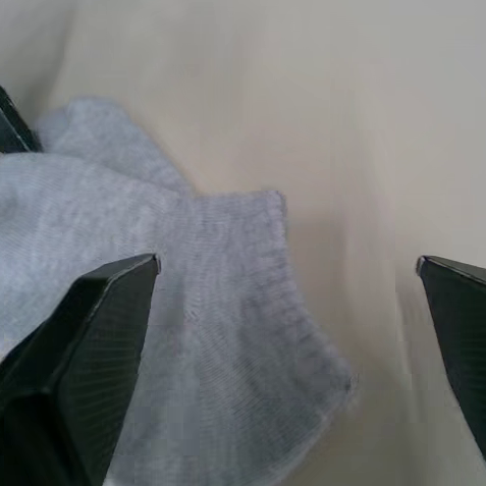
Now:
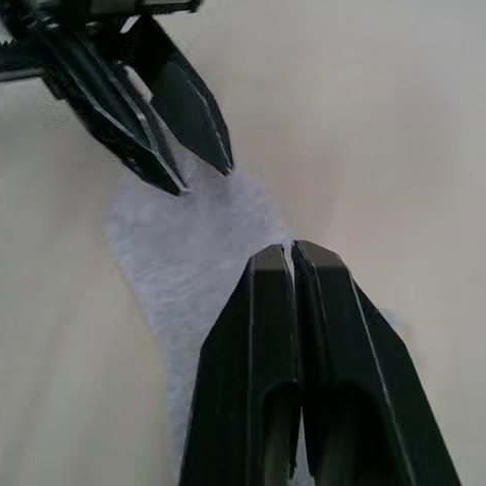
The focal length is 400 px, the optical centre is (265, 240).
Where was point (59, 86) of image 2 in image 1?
moved
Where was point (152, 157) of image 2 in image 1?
moved
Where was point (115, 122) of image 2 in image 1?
moved
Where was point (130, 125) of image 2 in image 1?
moved
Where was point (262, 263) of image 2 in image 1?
on the gripper
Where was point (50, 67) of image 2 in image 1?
moved
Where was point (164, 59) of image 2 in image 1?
moved
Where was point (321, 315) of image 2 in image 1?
on the gripper
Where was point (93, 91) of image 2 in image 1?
moved
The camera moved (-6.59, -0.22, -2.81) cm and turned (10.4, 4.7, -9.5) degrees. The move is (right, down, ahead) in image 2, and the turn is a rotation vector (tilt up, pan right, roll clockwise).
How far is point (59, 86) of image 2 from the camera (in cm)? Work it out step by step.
Same point in image 1: it moved, so can't triangulate
Depth by eye ≈ 13.4 cm
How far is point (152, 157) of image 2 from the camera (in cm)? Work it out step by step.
Same point in image 1: it moved, so can't triangulate
Depth by eye ≈ 12.6 cm
